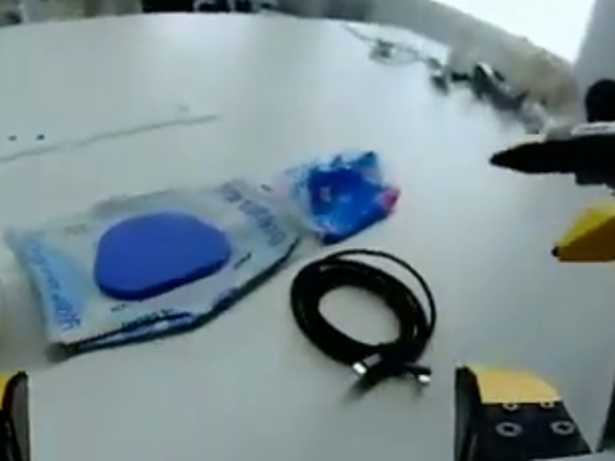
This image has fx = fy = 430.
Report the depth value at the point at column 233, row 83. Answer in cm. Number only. 65.5
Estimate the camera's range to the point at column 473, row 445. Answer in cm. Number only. 8.3
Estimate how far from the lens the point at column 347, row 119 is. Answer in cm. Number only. 64.8
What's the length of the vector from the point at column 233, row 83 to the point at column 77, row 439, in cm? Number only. 59.0
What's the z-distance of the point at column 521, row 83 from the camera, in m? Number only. 1.320
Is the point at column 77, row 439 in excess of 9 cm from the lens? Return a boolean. True
